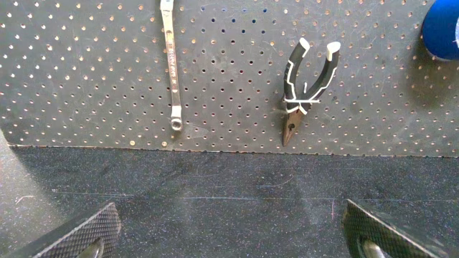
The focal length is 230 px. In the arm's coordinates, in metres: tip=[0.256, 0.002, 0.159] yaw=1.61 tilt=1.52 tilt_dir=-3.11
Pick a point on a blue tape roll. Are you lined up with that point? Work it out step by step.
Blue tape roll: pixel (440, 27)
Where the gripper would land if lowered straight down: below the picture
Error right in the picture ~ 0.241 m
Error up in the picture ~ 0.250 m
Picture right, in the arm's axes = (cos(yaw), sin(yaw)) = (cos(1.61), sin(1.61)) = (-0.039, 0.999)
Picture up, in the arm's axes = (-sin(yaw), cos(yaw)) = (-0.999, -0.039)
Move = error right * picture right + error up * picture up = 0.241 * (-0.039, 0.999) + 0.250 * (-0.999, -0.039) = (-0.259, 0.231) m
New position = tip + move = (0.256, 0.002) + (-0.259, 0.231) = (-0.003, 0.233) m
Distance to move = sqrt((-0.259)**2 + 0.231**2) = 0.347 m
Lined up (within 0.02 m)? 0.347 >= 0.02, so no
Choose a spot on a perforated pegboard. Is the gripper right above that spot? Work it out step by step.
Perforated pegboard: pixel (84, 97)
Where the gripper would land if lowered straight down: below the picture
Error right in the picture ~ -0.219 m
Error up in the picture ~ 0.242 m
Picture right, in the arm's axes = (cos(yaw), sin(yaw)) = (cos(1.61), sin(1.61)) = (-0.039, 0.999)
Picture up, in the arm's axes = (-sin(yaw), cos(yaw)) = (-0.999, -0.039)
Move = error right * picture right + error up * picture up = -0.219 * (-0.039, 0.999) + 0.242 * (-0.999, -0.039) = (-0.233, -0.228) m
New position = tip + move = (0.256, 0.002) + (-0.233, -0.228) = (0.023, -0.226) m
Distance to move = sqrt((-0.233)**2 + (-0.228)**2) = 0.326 m
Lined up (within 0.02 m)? 0.326 >= 0.02, so no
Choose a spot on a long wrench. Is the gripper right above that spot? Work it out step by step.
Long wrench: pixel (168, 17)
Where the gripper would land if lowered straight down: below the picture
Error right in the picture ~ -0.082 m
Error up in the picture ~ 0.227 m
Picture right, in the arm's axes = (cos(yaw), sin(yaw)) = (cos(1.61), sin(1.61)) = (-0.039, 0.999)
Picture up, in the arm's axes = (-sin(yaw), cos(yaw)) = (-0.999, -0.039)
Move = error right * picture right + error up * picture up = -0.082 * (-0.039, 0.999) + 0.227 * (-0.999, -0.039) = (-0.224, -0.091) m
New position = tip + move = (0.256, 0.002) + (-0.224, -0.091) = (0.032, -0.089) m
Distance to move = sqrt((-0.224)**2 + (-0.091)**2) = 0.242 m
Lined up (within 0.02 m)? 0.242 >= 0.02, so no
